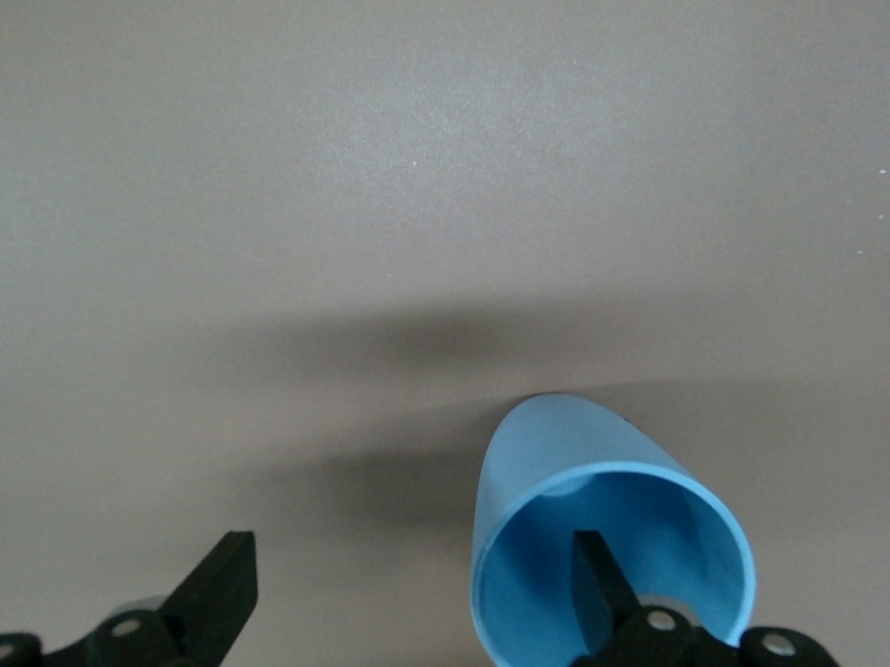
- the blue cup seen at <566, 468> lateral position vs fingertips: 44 mm to the right
